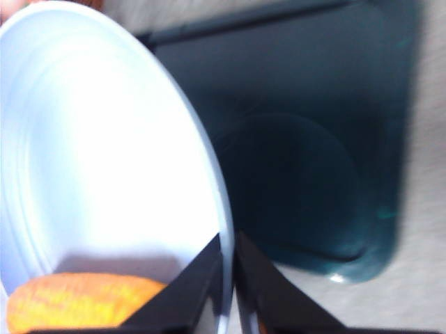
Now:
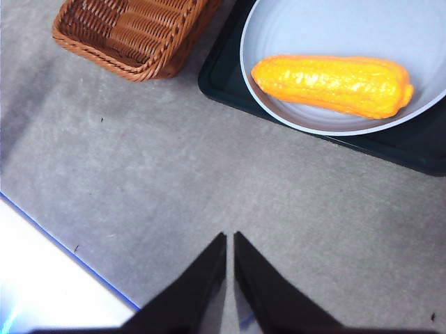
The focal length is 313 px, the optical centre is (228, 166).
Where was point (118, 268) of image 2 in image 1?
out of view
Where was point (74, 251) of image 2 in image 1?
out of view
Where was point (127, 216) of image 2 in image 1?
out of view
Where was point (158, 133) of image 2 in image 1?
hidden
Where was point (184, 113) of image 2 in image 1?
hidden
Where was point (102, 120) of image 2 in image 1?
hidden
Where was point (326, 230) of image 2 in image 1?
out of view
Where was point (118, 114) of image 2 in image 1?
hidden
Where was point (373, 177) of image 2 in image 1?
hidden
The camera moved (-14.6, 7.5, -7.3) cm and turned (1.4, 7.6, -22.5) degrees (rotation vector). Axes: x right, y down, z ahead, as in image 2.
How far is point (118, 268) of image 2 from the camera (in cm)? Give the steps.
Match in image 1: out of view, so can't triangulate
Estimated depth ≈ 33.7 cm
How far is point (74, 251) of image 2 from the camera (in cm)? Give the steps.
Match in image 1: out of view, so can't triangulate
Estimated depth ≈ 36.5 cm
